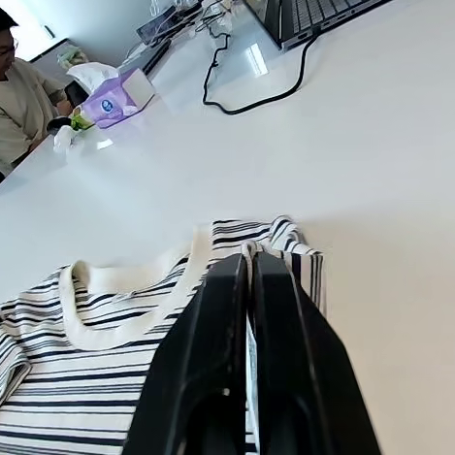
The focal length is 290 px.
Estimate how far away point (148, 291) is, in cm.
24.2
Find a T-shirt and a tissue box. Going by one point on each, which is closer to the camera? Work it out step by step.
T-shirt: at (53, 382), depth ≈ 22.1 cm
Tissue box: at (122, 96), depth ≈ 60.0 cm
Depths: 22.1 < 60.0
Answer: T-shirt
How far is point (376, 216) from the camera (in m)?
0.201
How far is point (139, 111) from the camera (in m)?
0.640
